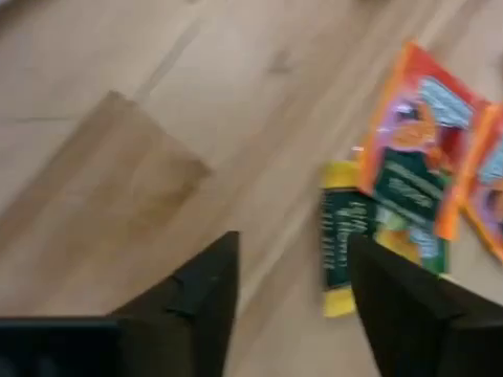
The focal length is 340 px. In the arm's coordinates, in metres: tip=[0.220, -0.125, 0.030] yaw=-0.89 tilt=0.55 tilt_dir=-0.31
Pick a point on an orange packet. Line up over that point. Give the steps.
Orange packet: at (427, 116)
Spot straight below the gripper: (259, 234)
Gap right in the image ≈ 0.086 m
Gap up in the image ≈ 0.052 m
Image right, in the arm's axes = (cos(yaw), sin(yaw)) = (cos(-0.89), sin(-0.89)) = (0.629, -0.777)
Image up, in the arm's axes = (-sin(yaw), cos(yaw)) = (0.777, 0.629)
Move = gap right × image right + gap up × image up = 0.086 × (0.629, -0.777) + 0.052 × (0.777, 0.629) = (0.094, -0.034) m
Goal = tip + move = (0.220, -0.125) + (0.094, -0.034) = (0.314, -0.159) m
Length of the move = √(0.094² + (-0.034)²) = 0.100 m
Already lined up (within 0.02 m)? 0.100 ≥ 0.02, so no
